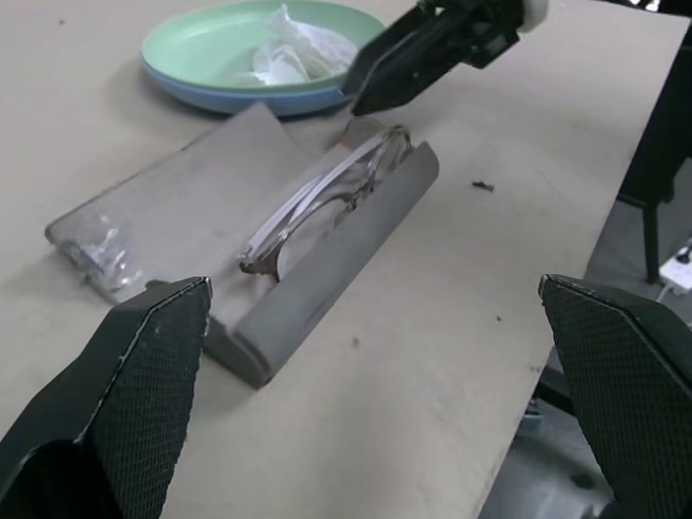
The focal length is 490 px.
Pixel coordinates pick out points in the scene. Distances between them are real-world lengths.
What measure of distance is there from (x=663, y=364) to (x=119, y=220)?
21.3 cm

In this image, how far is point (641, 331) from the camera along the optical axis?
0.072 meters

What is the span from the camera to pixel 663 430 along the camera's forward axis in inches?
2.60

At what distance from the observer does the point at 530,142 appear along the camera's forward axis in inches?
12.21

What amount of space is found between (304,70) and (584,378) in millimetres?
286

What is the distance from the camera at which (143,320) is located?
73 millimetres

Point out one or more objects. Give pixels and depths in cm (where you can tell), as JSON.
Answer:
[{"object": "round mint green plate", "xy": [206, 47], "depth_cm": 37.5}, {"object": "grey case", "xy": [310, 241], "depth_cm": 20.4}, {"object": "thin clear glasses", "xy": [327, 194]}, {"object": "light blue plate", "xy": [232, 99], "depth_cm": 28.8}, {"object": "crumpled white tissue", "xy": [298, 49], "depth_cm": 32.8}]

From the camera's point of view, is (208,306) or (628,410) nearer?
(628,410)

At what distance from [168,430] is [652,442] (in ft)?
0.239

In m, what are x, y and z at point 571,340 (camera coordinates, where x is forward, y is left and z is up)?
(0.092, -0.043, -0.015)

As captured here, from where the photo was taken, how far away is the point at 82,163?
265 mm

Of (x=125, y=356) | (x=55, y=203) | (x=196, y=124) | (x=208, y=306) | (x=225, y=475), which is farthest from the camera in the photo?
(x=196, y=124)

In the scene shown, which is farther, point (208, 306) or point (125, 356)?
point (208, 306)

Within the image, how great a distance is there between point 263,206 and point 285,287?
3.00 inches

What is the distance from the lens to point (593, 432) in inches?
3.30

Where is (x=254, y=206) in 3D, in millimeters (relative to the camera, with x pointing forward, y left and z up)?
(242, 47, 27)

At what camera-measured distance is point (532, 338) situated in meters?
0.198

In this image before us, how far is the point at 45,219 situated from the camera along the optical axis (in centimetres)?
22.8
